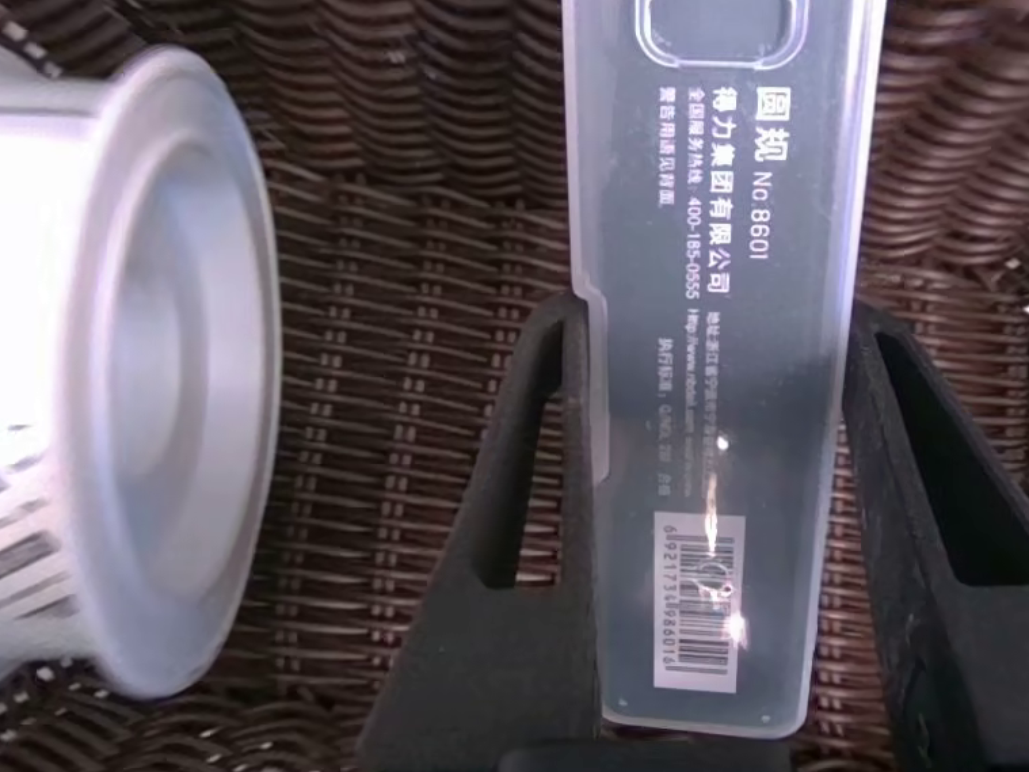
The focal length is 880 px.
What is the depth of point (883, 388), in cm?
11.9
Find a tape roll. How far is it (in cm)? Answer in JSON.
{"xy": [6, 399], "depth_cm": 10.5}
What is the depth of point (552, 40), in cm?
16.5
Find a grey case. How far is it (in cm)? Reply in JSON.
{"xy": [724, 263], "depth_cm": 13.2}
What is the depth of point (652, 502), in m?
0.147
